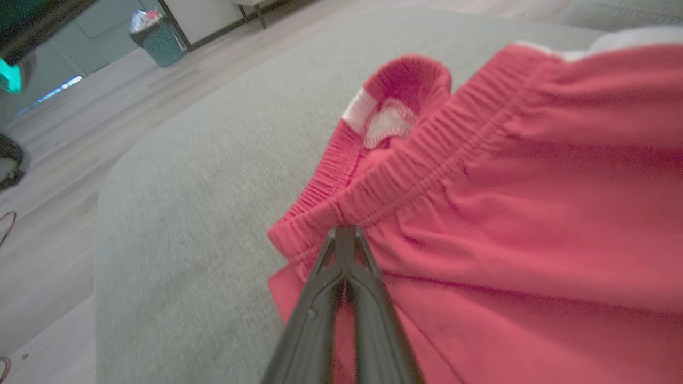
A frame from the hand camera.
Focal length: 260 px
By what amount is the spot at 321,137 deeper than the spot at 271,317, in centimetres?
6.7 centimeters.

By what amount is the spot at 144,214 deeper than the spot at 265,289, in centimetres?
8.0 centimeters.

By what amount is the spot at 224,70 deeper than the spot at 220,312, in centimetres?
119.8 centimeters.

